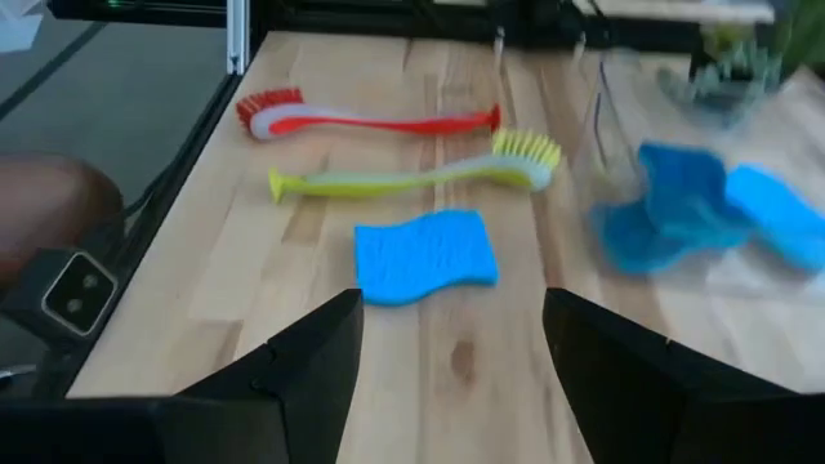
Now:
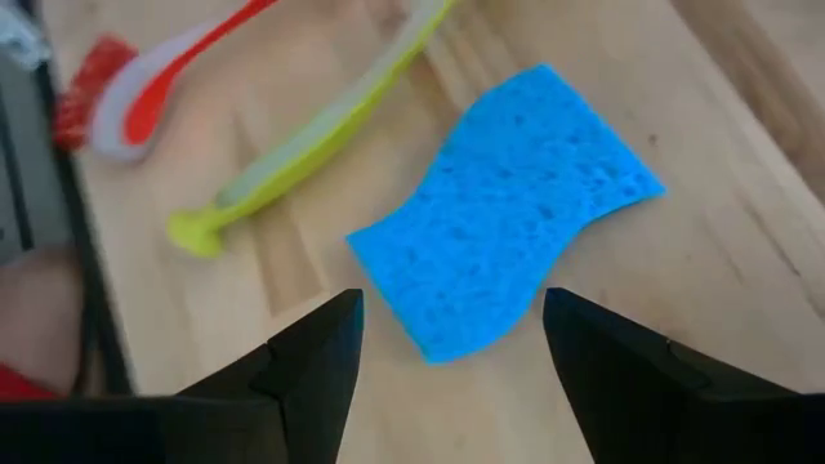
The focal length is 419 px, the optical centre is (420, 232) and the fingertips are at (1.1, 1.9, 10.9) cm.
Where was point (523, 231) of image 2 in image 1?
[435, 265]
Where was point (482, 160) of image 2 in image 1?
[434, 231]
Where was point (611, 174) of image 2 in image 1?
[482, 263]
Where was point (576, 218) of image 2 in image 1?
[459, 272]
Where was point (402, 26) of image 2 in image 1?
[431, 170]
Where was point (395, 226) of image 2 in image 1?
[380, 233]
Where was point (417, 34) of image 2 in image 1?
[435, 176]
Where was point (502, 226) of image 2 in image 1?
[427, 257]
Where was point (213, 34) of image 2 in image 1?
[344, 120]
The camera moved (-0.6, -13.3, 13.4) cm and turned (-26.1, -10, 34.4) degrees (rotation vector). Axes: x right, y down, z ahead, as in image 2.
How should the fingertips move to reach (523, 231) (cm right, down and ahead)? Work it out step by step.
In image 1: (435, 265)
Lens distortion: small
Without the rotation = (435, 265) rotated by (26.1, 10, -34.4) degrees = (467, 37)
Parallax in y = 37 - 231 = -194 px
Pixels from centre = 37 - 232 = -195 px
Depth = (focal length * move down - pixels from centre * move ahead) / parallax = (419 * (-13.3) - (-195) * 13.4) / (-194) = (-5572.7 - (-2613)) / (-194) = -2959.7 / (-194) = 15.3 cm
Right of the camera = (x - centre x) * depth / focal length = (523 - 420) * 15.3 / 419 = 3.8 cm
Down from the camera = (y - centre y) * depth / focal length = (231 - 232) * 15.3 / 419 = 0.0 cm
From the fingertips = (right, down, depth) - fingertips = (3.8, 0.0, 15.3) - (1.1, 1.9, 10.9) = (2.7, -1.9, 4.4) cm
If I closed now, would that point be between the fingertips? no
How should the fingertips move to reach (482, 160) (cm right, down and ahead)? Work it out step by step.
In image 1: (434, 231)
Lens distortion: small
Without the rotation = (434, 231) rotated by (26.1, 10, -34.4) degrees = (446, 3)
Parallax in y = 3 - 160 = -157 px
Pixels from centre = 3 - 232 = -229 px
Depth = (focal length * move down - pixels from centre * move ahead) / parallax = (419 * (-13.3) - (-229) * 13.4) / (-157) = (-5572.7 - (-3068.6)) / (-157) = -2504.1 / (-157) = 15.9 cm
Right of the camera = (x - centre x) * depth / focal length = (482 - 420) * 15.9 / 419 = 2.4 cm
Down from the camera = (y - centre y) * depth / focal length = (160 - 232) * 15.9 / 419 = -2.7 cm
From the fingertips = (right, down, depth) - fingertips = (2.4, -2.7, 15.9) - (1.1, 1.9, 10.9) = (1.3, -4.6, 5.0) cm
If I closed now, would that point be between the fingertips? no
